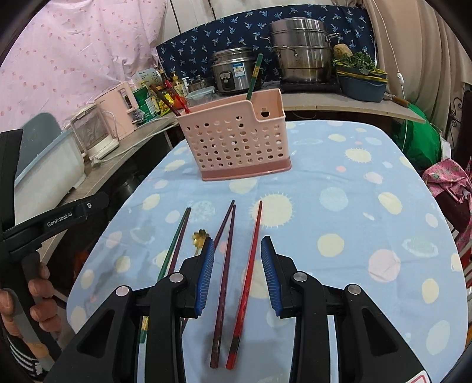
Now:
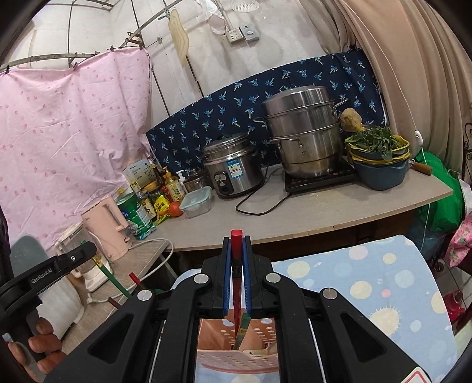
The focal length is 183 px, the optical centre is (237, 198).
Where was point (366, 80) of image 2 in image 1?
[364, 31]
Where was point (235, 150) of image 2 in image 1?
[240, 56]
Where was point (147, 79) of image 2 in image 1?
[164, 3]
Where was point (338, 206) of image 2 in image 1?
[321, 100]
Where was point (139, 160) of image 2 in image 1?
[147, 68]
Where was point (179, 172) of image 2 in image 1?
[184, 79]
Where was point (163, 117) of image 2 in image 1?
[175, 34]
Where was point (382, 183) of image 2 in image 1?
[360, 94]
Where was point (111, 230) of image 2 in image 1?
[121, 112]
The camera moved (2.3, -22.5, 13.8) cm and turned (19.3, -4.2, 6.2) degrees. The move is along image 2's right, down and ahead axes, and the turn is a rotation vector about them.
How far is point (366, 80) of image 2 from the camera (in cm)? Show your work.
In image 1: (364, 31)
Lens distortion: too large to triangulate
Depth by eye ≈ 58.7 cm
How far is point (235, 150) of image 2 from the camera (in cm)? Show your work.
In image 1: (240, 56)
Lens distortion: too large to triangulate
Depth by eye ≈ 75.2 cm
